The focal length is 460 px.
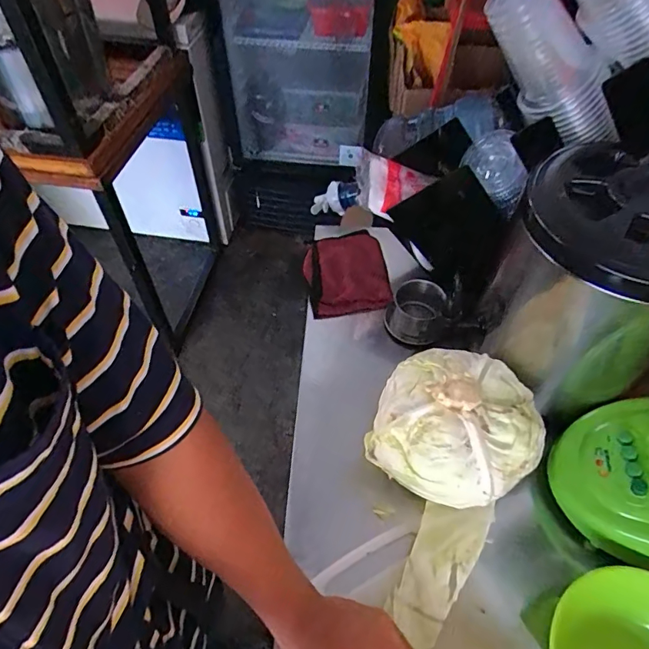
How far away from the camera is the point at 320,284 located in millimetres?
721

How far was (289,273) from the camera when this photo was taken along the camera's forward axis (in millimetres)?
1773

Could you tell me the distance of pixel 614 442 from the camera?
49.5 centimetres

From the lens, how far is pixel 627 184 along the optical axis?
50.4cm

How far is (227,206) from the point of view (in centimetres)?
177.1

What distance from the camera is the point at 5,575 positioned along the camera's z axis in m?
0.21

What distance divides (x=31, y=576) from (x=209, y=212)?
1578 mm

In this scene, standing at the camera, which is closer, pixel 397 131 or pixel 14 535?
pixel 14 535

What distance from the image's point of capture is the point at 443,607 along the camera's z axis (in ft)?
1.50

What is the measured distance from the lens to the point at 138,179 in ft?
5.73

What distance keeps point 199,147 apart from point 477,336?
1226 millimetres

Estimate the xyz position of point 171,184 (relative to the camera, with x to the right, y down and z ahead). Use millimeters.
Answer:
(-558, -513, 1680)

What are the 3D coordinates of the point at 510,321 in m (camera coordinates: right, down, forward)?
(0.231, -0.003, 0.570)

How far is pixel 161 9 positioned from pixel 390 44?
61.3cm

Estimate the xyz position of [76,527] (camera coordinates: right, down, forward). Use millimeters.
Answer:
(-132, 108, 244)

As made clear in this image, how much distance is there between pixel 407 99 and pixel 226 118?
0.76m

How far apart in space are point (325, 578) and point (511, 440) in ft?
0.80

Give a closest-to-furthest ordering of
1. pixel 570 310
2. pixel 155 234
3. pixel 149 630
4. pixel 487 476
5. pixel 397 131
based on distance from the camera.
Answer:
pixel 149 630 < pixel 487 476 < pixel 570 310 < pixel 397 131 < pixel 155 234

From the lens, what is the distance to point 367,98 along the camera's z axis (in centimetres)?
152.4

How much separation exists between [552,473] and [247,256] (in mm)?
1492

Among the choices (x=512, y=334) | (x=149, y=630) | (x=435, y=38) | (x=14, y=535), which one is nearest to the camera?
(x=14, y=535)

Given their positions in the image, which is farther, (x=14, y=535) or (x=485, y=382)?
(x=485, y=382)

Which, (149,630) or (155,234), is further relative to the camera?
(155,234)
